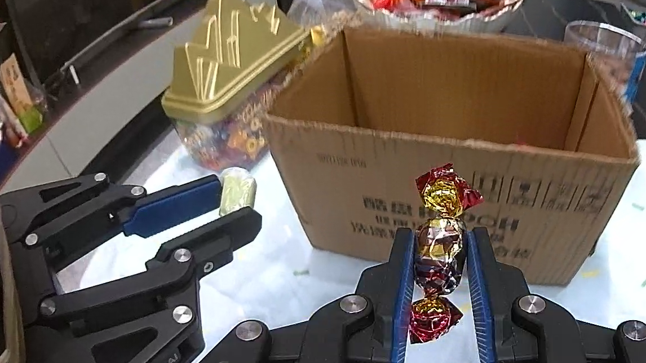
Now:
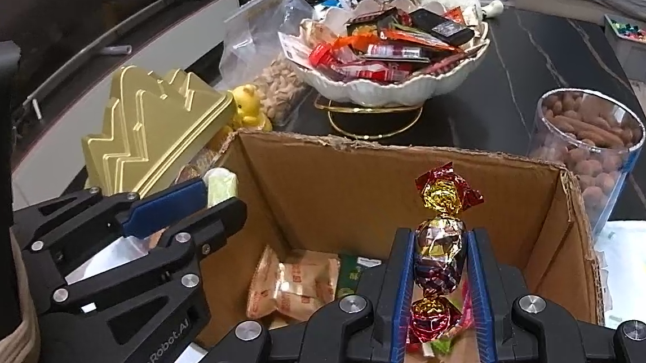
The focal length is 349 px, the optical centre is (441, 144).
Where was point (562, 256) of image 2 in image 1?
[593, 111]
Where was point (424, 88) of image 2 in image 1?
[474, 27]
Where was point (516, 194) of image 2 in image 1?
[555, 73]
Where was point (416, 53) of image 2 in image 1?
[466, 2]
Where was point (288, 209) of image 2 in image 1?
[371, 100]
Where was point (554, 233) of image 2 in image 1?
[585, 102]
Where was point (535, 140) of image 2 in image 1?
hidden
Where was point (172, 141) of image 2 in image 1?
[260, 55]
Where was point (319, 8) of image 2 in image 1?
out of view
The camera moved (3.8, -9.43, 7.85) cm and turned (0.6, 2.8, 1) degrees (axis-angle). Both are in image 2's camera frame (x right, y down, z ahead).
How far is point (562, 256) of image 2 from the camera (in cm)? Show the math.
In image 1: (593, 111)
Lens distortion: too large to triangulate
Depth ~ 19.3 cm
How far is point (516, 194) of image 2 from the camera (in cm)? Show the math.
In image 1: (555, 73)
Lens distortion: too large to triangulate
Depth ~ 22.1 cm
